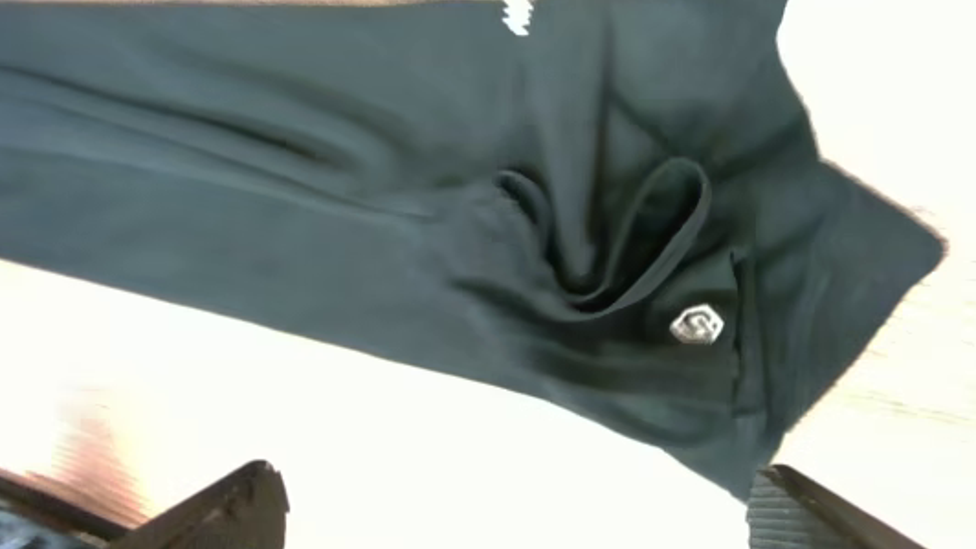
how far is the black T-shirt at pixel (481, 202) in front of gripper along the direction its pointing
224 millimetres

Would lining up on the black T-shirt mean heading right? True or false?
False

